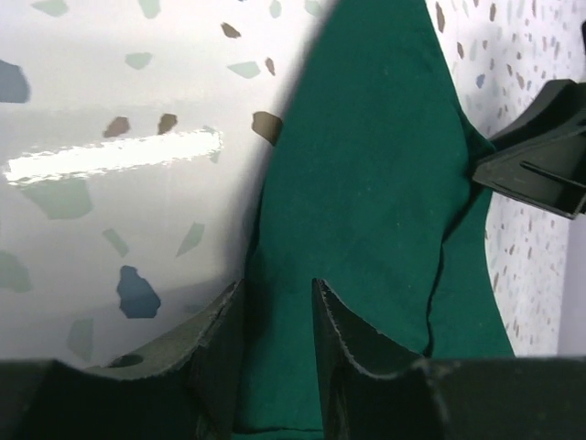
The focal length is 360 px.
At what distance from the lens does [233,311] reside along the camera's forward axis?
0.10 m

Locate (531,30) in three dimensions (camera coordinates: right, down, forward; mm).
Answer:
(252, -208, 382)

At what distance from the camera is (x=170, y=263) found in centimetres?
12.8

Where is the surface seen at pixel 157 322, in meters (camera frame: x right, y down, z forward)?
(-0.051, 0.035, 0.127)

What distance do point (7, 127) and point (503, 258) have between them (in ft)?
1.46

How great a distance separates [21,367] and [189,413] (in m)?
0.04

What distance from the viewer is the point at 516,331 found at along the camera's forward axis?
1.631 ft

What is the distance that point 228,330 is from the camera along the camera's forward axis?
0.10 metres

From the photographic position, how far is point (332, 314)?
0.10m

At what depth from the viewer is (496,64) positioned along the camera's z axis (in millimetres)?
324

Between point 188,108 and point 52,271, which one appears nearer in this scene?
point 52,271

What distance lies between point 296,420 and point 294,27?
0.615ft

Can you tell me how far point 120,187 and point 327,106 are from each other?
0.10 metres

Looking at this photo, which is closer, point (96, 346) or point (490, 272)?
point (96, 346)

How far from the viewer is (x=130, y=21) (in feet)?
0.36

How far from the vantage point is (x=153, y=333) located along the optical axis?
12.6cm

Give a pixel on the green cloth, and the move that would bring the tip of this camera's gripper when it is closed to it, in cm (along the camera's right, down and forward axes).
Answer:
(366, 183), offset (4.6, -4.6, 5.1)

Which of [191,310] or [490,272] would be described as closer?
[191,310]
